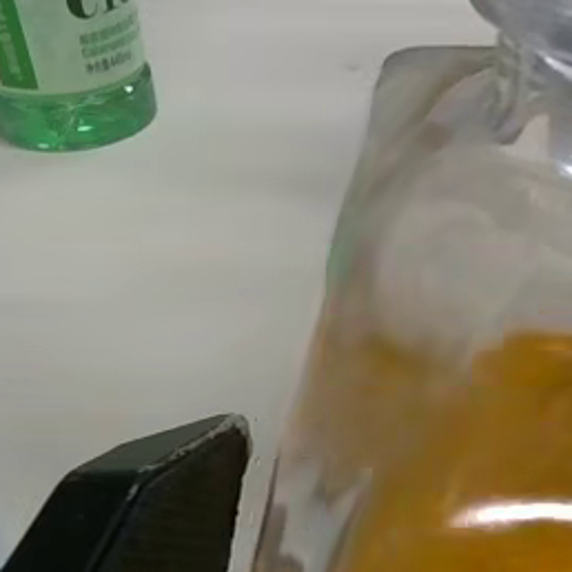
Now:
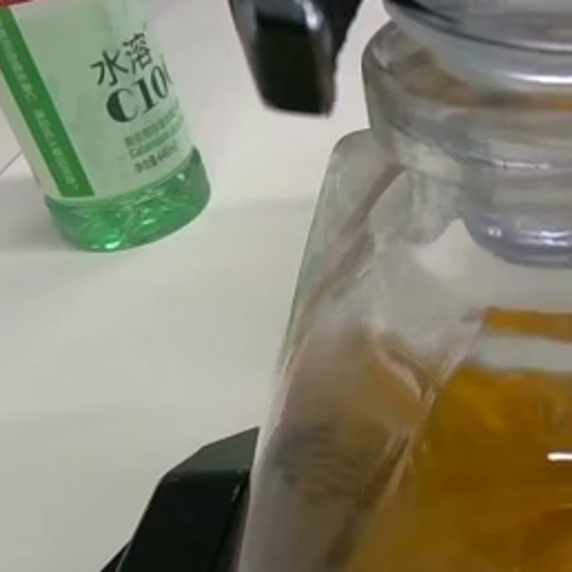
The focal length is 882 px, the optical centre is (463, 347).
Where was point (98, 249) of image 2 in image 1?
[31, 147]
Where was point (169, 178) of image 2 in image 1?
[116, 88]
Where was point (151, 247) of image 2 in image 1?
[88, 154]
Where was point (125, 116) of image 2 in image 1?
[83, 12]
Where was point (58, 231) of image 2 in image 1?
out of view
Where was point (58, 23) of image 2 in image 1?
out of view
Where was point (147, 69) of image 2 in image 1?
out of view
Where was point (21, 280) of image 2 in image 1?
out of view
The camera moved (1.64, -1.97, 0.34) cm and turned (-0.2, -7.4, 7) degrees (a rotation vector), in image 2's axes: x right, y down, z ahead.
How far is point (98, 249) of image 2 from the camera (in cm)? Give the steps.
In image 1: (31, 147)
Lens distortion: small
With the camera's turn undone = (31, 147) rotated by (0.2, 7.4, -7) degrees = (144, 199)
Shift in y = 199 − 249 = -50 px
Pixels from centre = 199 − 347 = -148 px
Depth = (focal length × move down − pixels from centre × move ahead) ÷ shift = (882 × (-1.97) − (-148) × 0.34) ÷ (-50) = (-1737.54 − (-50.32)) ÷ (-50) = -1687.22 ÷ (-50) = 33.7 cm
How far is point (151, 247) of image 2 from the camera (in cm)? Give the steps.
In image 1: (88, 154)
Lens distortion: small
With the camera's turn undone = (88, 154) rotated by (0.2, 7.4, -7) degrees = (196, 198)
Shift in y = 198 − 247 = -49 px
Pixels from centre = 198 − 347 = -149 px
Depth = (focal length × move down − pixels from centre × move ahead) ÷ shift = (882 × (-1.97) − (-149) × 0.34) ÷ (-49) = (-1737.54 − (-50.66)) ÷ (-49) = -1686.88 ÷ (-49) = 34.4 cm
